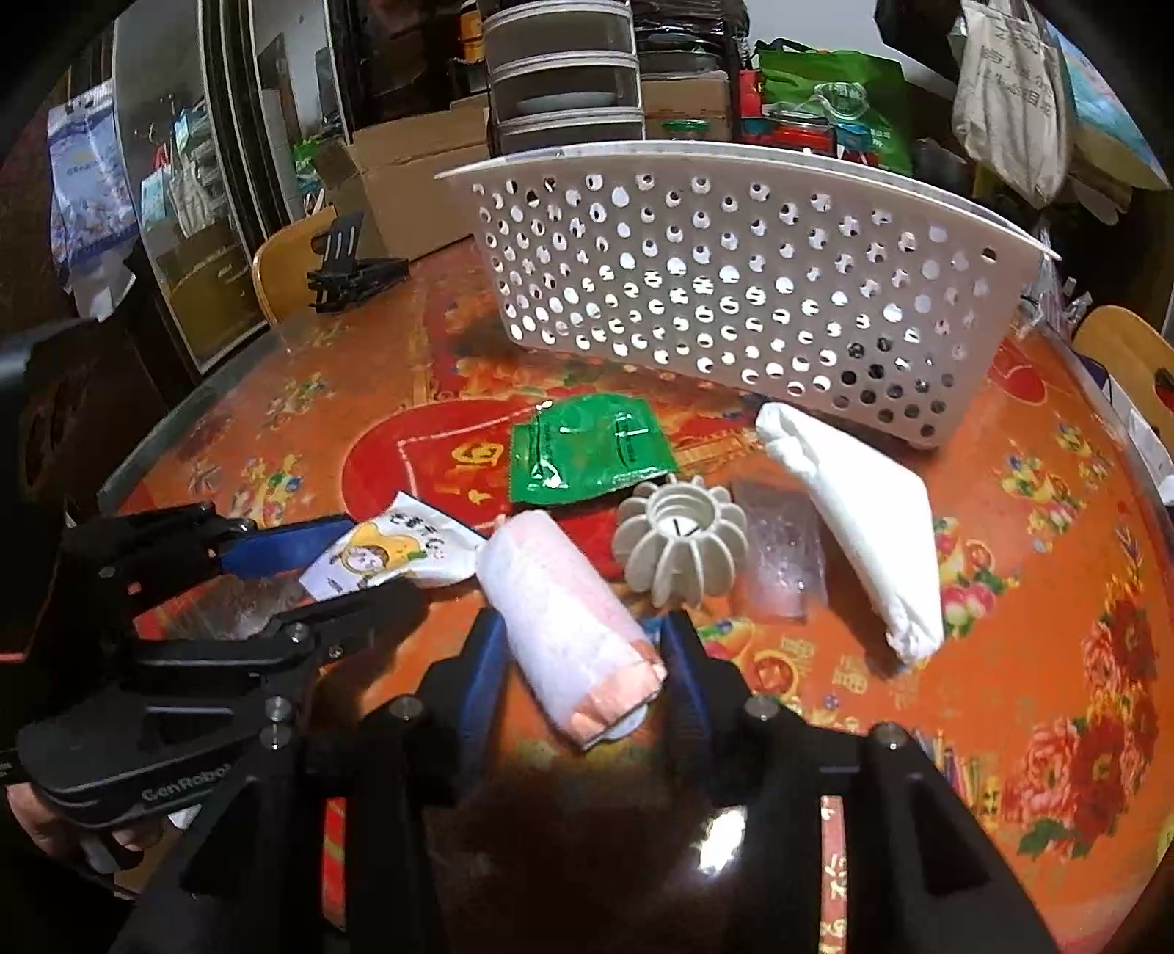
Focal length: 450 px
Q: Which is closest to the camera between the green packet and the white perforated basket?
A: The white perforated basket.
Q: narrower than 30 mm, the green packet? (Y/N)
A: N.
Q: What's the z-distance of the white cloth located at (874, 505) from the camera, in mm?
A: 126 mm.
